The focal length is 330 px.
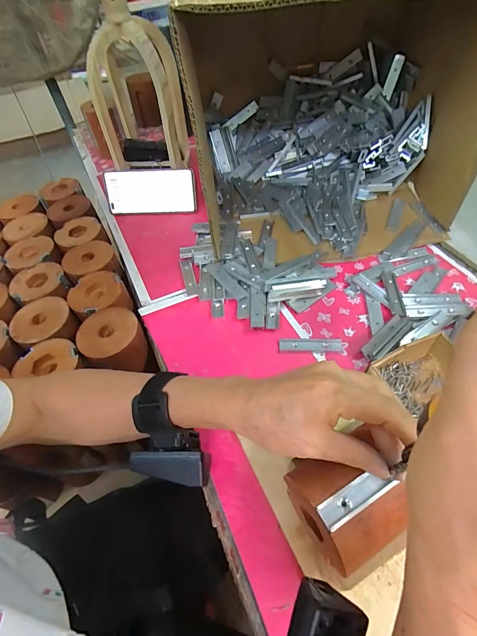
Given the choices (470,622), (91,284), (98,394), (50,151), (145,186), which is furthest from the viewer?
(50,151)

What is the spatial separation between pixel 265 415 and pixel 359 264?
1.169 ft

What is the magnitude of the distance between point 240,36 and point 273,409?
22.66 inches

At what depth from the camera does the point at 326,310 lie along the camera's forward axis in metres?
0.464

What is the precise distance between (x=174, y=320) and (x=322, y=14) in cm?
55.1

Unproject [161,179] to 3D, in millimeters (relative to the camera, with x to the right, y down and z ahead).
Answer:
(-139, -250, 600)

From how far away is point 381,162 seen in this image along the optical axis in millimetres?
574

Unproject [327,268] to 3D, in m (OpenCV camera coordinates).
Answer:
(0.136, -0.076, 0.506)

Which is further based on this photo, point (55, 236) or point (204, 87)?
point (204, 87)

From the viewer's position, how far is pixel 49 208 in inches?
24.40

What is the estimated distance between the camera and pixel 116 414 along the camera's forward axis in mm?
300

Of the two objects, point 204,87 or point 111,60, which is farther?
point 204,87

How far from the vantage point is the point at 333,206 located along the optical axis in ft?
1.875

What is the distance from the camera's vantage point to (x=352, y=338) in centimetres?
43.2

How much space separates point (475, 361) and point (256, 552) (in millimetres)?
276

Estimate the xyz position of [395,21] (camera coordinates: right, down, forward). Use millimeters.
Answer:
(302, -569, 637)

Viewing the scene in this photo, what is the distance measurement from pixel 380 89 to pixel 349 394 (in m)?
0.638

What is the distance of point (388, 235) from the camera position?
537mm

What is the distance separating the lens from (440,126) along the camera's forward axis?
0.514 meters

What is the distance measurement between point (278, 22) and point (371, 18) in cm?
23.0

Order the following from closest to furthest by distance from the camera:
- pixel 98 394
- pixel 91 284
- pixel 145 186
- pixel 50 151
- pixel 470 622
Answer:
pixel 470 622 < pixel 98 394 < pixel 91 284 < pixel 145 186 < pixel 50 151

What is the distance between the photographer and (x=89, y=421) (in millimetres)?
307

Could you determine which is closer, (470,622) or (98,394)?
(470,622)
